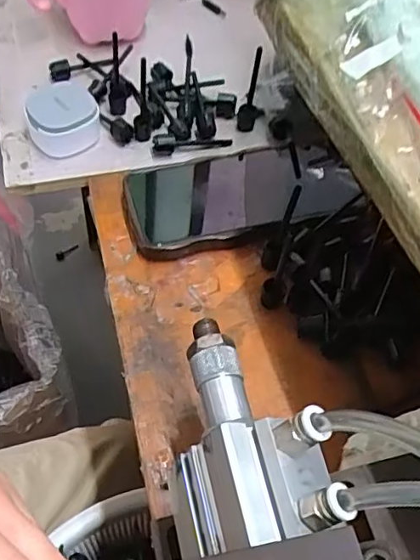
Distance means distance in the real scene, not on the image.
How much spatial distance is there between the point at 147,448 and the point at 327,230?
195 millimetres

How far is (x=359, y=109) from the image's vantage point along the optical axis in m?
0.278

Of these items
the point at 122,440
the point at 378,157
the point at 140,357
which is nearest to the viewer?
the point at 378,157

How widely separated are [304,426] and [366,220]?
23.2 centimetres

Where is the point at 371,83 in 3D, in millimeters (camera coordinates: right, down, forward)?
(68, -83, 283)

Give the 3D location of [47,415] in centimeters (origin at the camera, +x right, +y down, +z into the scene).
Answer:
(-19.2, 15.9, 61.3)

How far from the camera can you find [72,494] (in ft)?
1.507

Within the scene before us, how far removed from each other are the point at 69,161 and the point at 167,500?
0.284 m

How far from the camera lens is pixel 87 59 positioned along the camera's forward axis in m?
0.514

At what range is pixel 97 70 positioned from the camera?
0.508 m

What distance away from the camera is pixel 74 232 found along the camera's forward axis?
4.397ft

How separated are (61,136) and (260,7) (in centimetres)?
17.3

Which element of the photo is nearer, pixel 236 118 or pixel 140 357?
pixel 140 357

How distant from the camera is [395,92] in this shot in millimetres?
277

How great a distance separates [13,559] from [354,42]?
26.9 cm

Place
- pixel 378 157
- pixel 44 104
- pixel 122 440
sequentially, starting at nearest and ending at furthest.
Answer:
pixel 378 157 → pixel 44 104 → pixel 122 440

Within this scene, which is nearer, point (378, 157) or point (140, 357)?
point (378, 157)

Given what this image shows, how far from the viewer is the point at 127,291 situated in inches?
14.83

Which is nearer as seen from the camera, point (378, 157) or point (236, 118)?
point (378, 157)

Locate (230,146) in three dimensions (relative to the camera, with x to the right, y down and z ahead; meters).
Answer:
(0.012, -0.100, 0.472)

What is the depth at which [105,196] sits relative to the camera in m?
0.430

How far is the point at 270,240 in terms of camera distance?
0.401 metres

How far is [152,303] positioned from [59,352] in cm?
30.1
